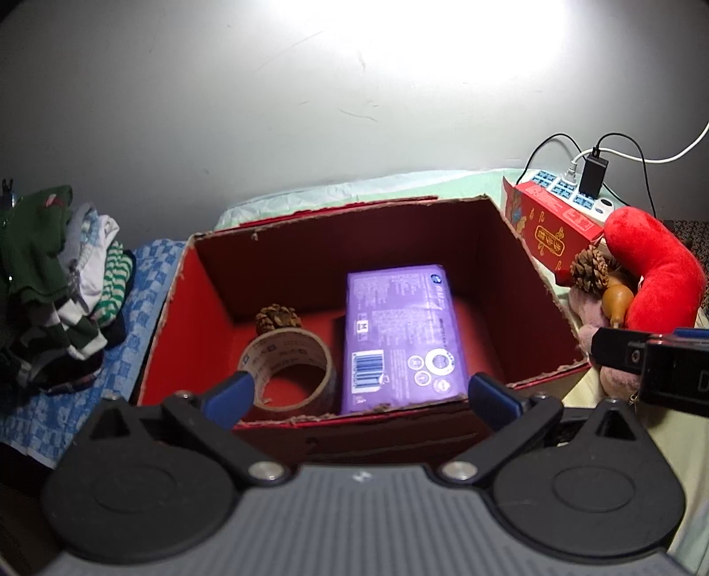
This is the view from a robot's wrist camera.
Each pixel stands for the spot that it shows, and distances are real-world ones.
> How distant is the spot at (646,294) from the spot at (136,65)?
740 mm
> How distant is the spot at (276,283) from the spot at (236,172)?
304 mm
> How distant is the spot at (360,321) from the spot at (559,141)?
537 mm
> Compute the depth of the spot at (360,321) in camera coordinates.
273 mm
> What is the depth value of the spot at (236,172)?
515 mm
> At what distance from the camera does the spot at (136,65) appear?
334 mm
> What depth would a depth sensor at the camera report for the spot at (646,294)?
227 mm
